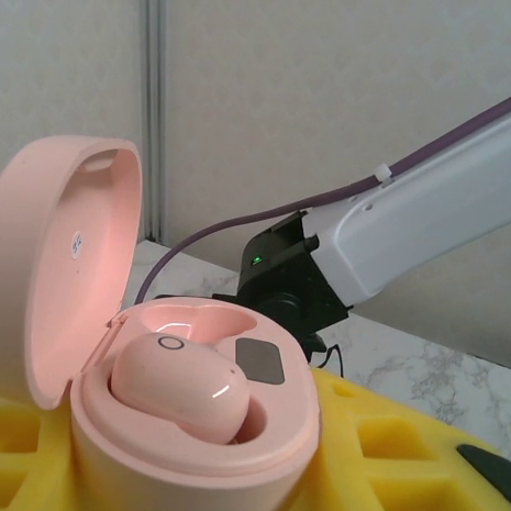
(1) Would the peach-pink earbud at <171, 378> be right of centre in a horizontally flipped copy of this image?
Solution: yes
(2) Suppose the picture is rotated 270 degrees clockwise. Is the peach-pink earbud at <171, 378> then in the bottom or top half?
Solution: bottom
